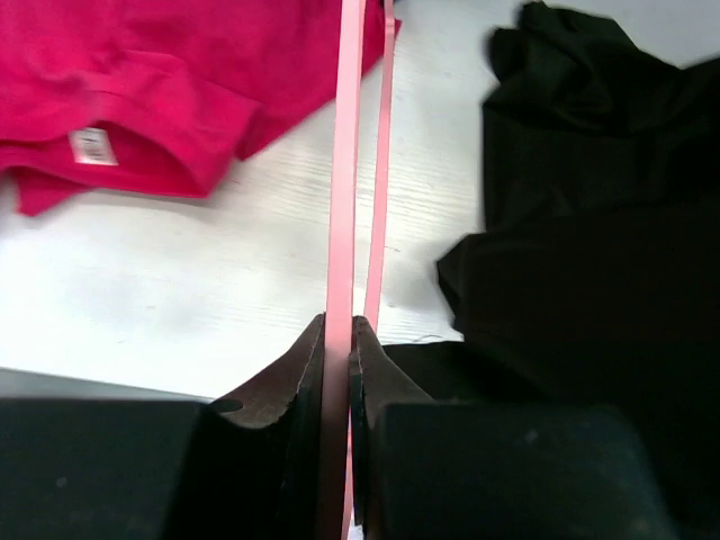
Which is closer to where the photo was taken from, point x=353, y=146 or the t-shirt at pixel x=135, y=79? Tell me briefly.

Going with point x=353, y=146.

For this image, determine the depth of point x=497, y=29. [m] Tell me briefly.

Roughly 0.374 m.

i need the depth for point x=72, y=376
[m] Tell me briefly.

It's roughly 0.366 m from the lens.

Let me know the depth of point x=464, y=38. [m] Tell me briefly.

Estimated at 0.381 m.

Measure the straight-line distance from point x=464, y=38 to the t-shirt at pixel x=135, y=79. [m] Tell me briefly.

About 0.268 m.

